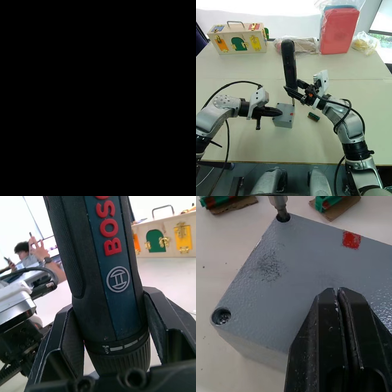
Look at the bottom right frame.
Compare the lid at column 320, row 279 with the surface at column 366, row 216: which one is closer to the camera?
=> the lid at column 320, row 279
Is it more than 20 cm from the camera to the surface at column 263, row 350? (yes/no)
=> no
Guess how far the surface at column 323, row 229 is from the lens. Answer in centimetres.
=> ~12.1 cm
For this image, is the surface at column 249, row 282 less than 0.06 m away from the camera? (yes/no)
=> no
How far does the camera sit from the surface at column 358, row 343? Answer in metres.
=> ~0.063 m
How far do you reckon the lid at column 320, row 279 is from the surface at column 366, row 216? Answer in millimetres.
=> ~123 mm
